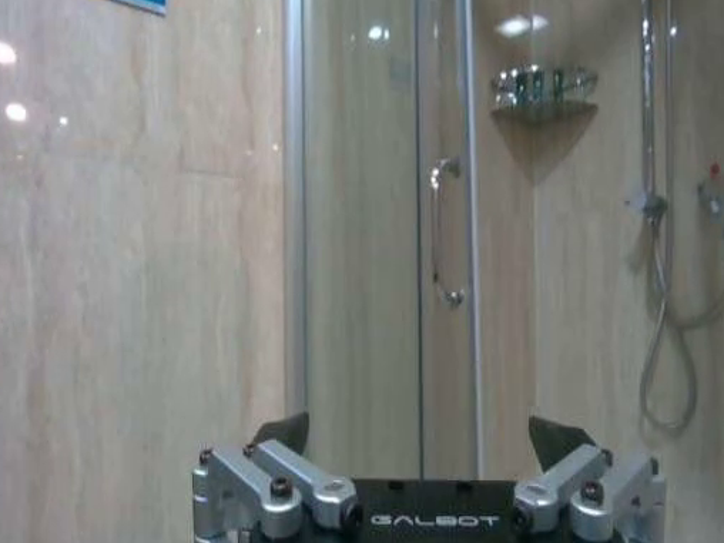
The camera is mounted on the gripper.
**Question:** Checking: how far is the spot at 47,235 from my camera right now? Tell me briefly.
**Answer:** Its depth is about 75.5 centimeters.

**Question:** As seen in the photo, which lies farther from the camera: the spot at 650,107 or the spot at 151,9? Tell me briefly.
**Answer:** The spot at 650,107 is the more distant one.

**Question:** Tell me the distance from the camera to the spot at 683,362. Tell me briefly.
**Answer:** 106.6 centimeters from the camera.

**Question:** checking depth order, the spot at 64,241 or the spot at 652,84 nearer the camera? Tell me briefly.
**Answer:** The spot at 64,241 is nearer.

